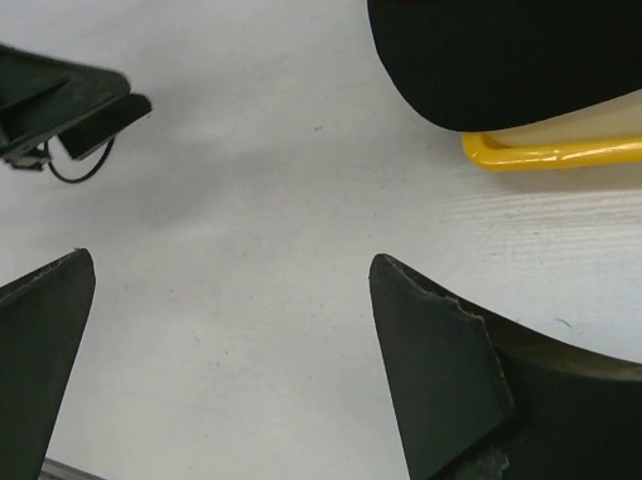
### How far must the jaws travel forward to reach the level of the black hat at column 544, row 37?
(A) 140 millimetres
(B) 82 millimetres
A

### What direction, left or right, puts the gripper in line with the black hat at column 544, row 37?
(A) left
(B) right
B

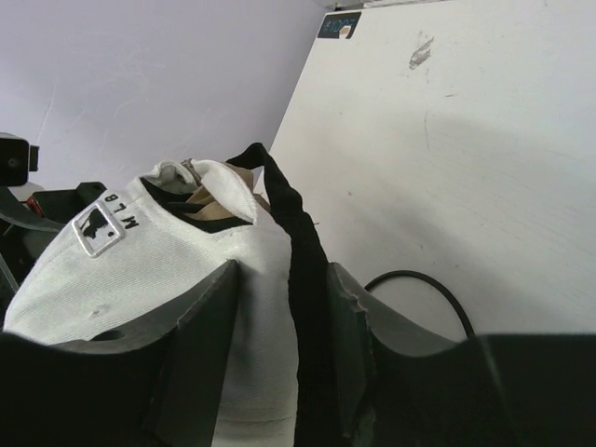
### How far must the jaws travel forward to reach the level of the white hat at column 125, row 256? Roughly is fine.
13 millimetres

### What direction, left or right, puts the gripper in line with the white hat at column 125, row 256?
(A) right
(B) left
B

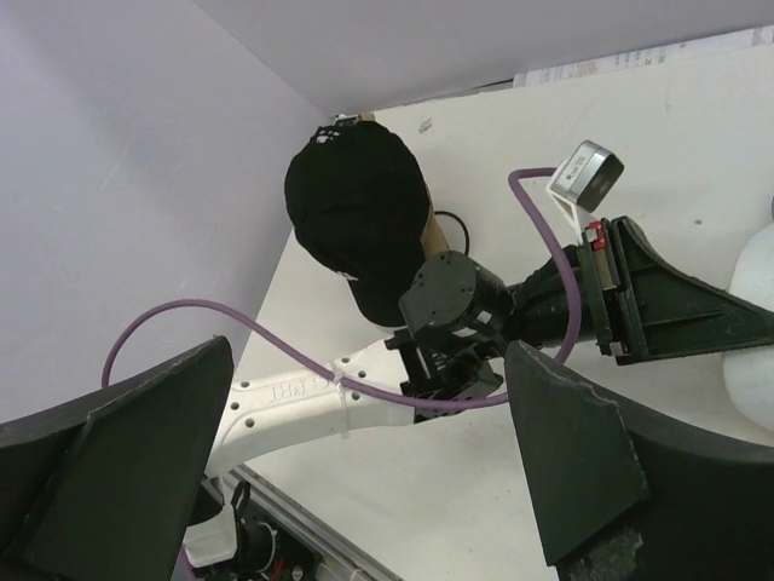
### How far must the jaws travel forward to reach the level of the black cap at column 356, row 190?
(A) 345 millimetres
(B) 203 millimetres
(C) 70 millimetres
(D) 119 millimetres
A

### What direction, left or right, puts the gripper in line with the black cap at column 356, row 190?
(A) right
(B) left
B

